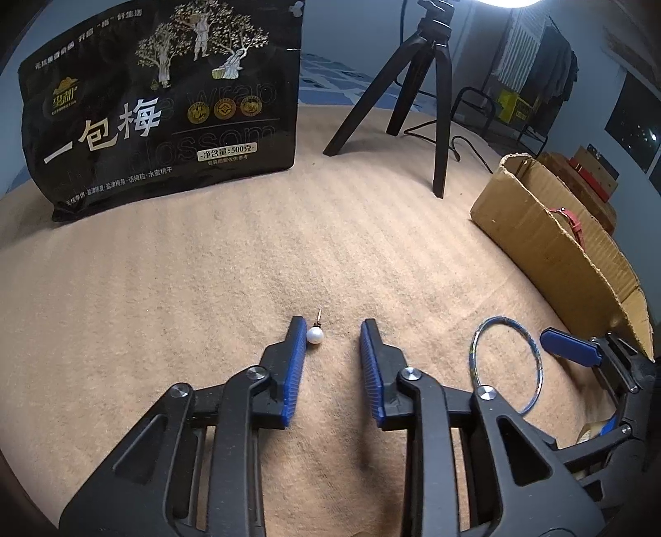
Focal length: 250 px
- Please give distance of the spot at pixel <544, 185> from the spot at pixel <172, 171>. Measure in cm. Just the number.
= 41.5
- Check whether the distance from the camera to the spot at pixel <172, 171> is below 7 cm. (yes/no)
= no
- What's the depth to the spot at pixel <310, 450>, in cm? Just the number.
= 8.4
